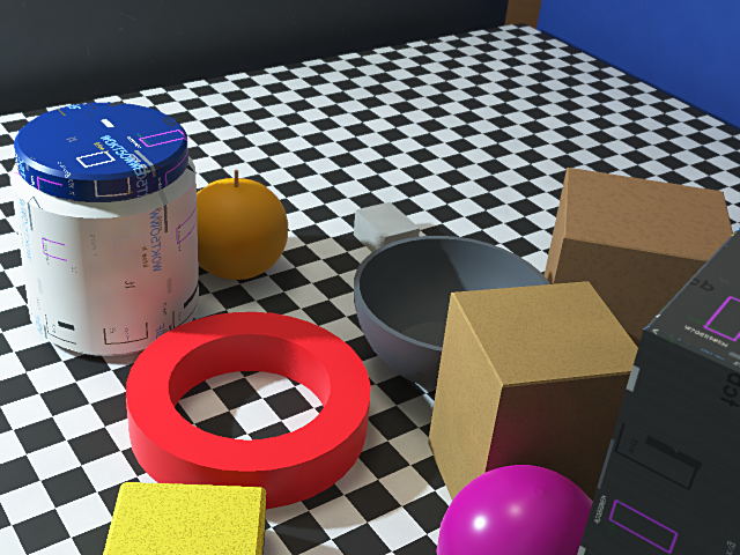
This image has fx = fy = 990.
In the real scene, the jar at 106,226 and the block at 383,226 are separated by 19.5 cm, point to point.
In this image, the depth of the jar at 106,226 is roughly 46.2 cm.
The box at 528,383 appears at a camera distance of 37.9 cm.
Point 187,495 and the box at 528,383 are 14.5 cm apart.
